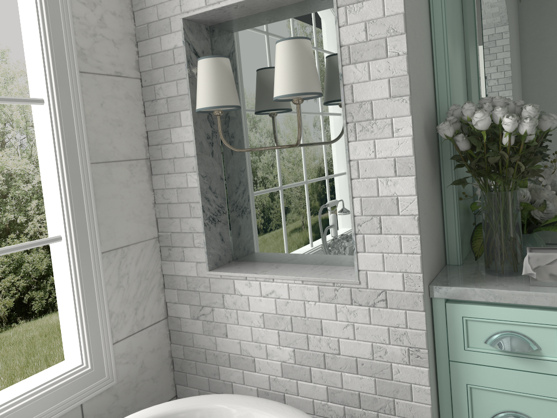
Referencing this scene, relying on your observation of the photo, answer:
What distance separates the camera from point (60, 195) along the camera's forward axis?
1.82 meters

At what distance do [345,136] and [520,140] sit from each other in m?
0.61

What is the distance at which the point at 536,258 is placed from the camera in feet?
5.15

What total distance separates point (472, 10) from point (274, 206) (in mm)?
1255

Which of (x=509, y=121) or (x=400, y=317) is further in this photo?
(x=400, y=317)

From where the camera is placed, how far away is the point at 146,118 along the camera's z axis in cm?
220

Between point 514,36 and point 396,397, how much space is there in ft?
5.22

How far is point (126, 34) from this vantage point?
2.13 m

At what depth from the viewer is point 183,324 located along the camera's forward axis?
2.23 metres

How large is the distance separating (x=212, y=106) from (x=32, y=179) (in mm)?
6243

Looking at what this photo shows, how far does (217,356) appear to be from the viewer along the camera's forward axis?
7.04ft

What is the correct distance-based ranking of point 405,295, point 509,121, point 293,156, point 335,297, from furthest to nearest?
point 293,156
point 335,297
point 405,295
point 509,121

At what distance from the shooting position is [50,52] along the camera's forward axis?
5.91 ft

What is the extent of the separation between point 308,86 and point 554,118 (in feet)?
2.93

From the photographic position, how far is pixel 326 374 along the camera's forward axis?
1877mm

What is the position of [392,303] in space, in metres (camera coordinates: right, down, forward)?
(0.40, 0.41, 1.71)

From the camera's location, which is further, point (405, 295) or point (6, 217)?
point (6, 217)

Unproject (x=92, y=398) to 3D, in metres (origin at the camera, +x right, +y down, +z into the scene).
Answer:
(-0.73, 0.83, 1.91)

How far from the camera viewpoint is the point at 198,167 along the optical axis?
2.08m

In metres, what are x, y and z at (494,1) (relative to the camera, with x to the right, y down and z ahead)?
(0.96, -0.83, 2.14)

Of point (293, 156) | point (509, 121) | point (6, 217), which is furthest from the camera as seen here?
point (6, 217)

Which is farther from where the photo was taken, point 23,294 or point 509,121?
point 23,294

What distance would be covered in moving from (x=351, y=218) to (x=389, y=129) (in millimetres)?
345
